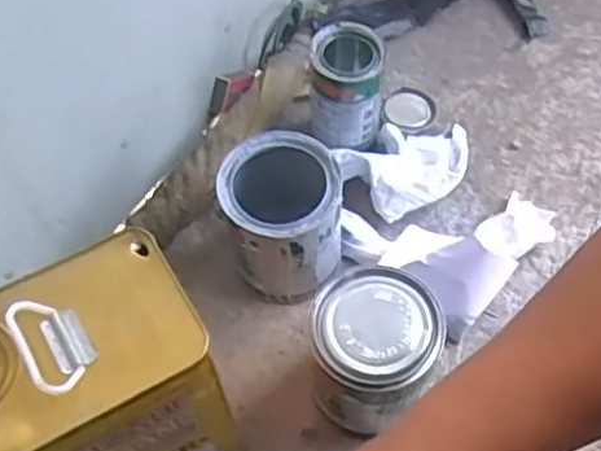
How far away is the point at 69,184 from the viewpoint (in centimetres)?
67.7

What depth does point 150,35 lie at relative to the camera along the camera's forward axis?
2.372ft

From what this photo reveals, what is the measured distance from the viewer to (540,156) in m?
0.82

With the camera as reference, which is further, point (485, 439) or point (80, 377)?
point (80, 377)

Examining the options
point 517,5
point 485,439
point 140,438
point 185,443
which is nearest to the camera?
point 485,439

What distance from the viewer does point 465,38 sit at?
0.91 m

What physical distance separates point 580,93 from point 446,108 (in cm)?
16.3

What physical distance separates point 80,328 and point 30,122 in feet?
0.80

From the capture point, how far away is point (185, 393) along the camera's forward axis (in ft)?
1.56

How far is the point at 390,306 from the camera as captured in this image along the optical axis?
0.59 metres

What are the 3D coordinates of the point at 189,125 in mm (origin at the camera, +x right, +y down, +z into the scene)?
(-114, -103, 800)

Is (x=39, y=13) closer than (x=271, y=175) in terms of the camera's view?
Yes

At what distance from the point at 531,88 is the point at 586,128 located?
79mm

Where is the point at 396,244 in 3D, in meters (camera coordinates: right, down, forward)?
(0.095, 0.019, 0.742)

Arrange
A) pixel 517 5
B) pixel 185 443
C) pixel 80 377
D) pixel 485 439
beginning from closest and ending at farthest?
pixel 485 439 → pixel 80 377 → pixel 185 443 → pixel 517 5

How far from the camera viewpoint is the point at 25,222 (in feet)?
2.10

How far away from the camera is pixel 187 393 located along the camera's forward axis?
1.565 feet

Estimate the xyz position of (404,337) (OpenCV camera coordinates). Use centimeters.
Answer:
(8.0, 8.6, 57.6)

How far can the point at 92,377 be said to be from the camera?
0.44 meters

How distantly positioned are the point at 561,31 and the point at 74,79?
1.885ft

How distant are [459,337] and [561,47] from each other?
413 millimetres

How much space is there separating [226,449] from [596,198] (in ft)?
1.52

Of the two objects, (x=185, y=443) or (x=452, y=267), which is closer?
(x=185, y=443)
